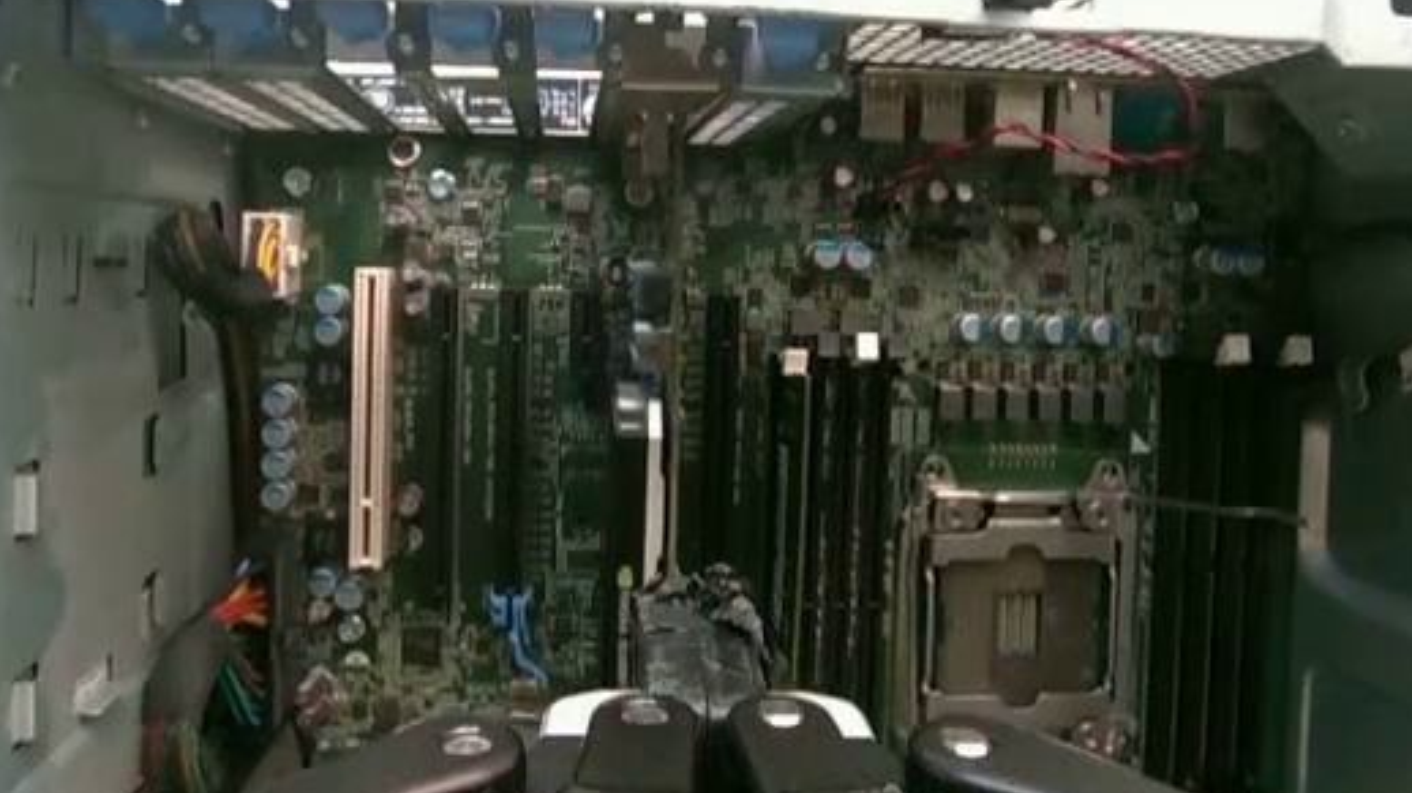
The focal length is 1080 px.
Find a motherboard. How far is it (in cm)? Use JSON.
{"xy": [846, 363], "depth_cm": 32.1}
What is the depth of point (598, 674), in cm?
32.4
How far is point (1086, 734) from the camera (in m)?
0.331
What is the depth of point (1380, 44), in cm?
19.5
